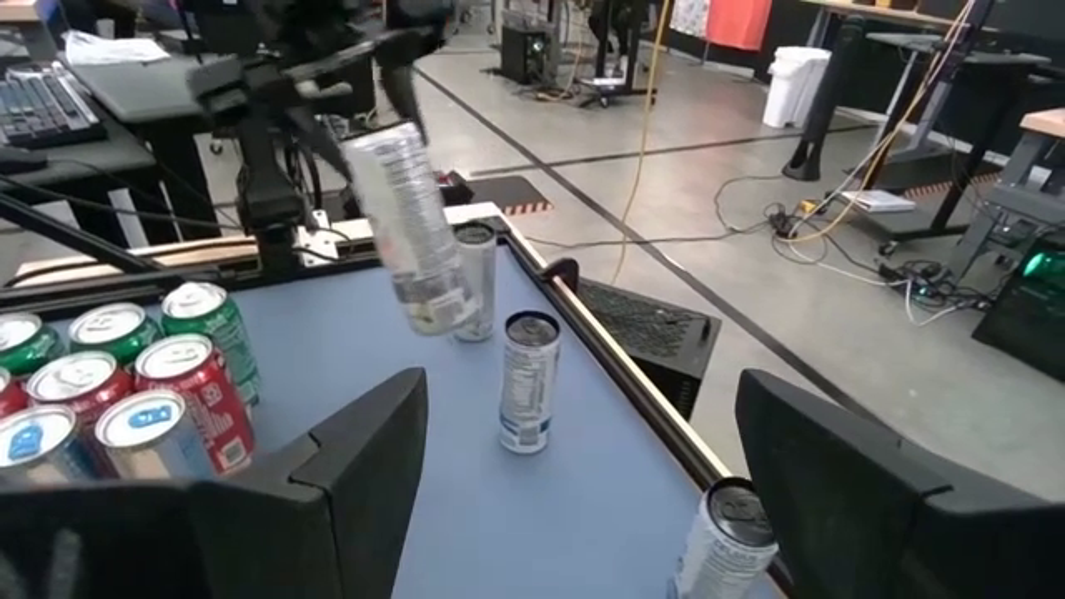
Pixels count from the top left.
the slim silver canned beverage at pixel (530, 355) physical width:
4.9cm.
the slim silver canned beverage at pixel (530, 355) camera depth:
50.7cm.
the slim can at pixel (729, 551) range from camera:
35.8cm.
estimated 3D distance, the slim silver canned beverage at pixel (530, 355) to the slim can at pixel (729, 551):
23.3cm.
